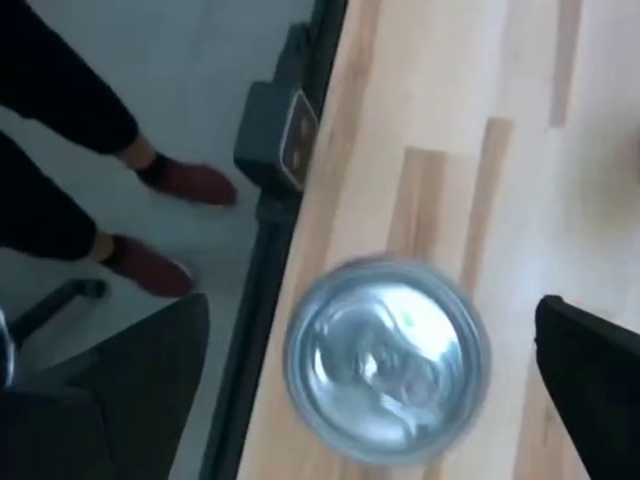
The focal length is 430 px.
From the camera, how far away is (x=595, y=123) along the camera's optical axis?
237 millimetres

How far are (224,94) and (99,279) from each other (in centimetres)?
56.3

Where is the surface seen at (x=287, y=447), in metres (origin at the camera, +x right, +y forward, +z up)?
(-0.018, 0.241, -0.118)

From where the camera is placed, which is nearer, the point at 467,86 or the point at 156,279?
the point at 467,86

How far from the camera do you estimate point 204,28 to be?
1139mm

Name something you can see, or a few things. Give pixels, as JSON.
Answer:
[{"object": "silver can", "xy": [386, 359]}]

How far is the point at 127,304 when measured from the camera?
105.5cm

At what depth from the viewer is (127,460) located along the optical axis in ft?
0.232

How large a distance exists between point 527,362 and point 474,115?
0.467 ft

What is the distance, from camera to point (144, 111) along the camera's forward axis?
1143 millimetres

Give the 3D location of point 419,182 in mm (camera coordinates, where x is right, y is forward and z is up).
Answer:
(58, 248, 34)

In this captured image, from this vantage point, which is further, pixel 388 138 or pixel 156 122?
pixel 156 122

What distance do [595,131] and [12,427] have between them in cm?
28.1

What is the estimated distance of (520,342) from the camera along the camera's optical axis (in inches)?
8.94

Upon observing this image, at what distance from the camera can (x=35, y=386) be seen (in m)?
0.063

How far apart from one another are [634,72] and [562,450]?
0.212 m

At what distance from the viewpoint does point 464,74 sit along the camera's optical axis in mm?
252
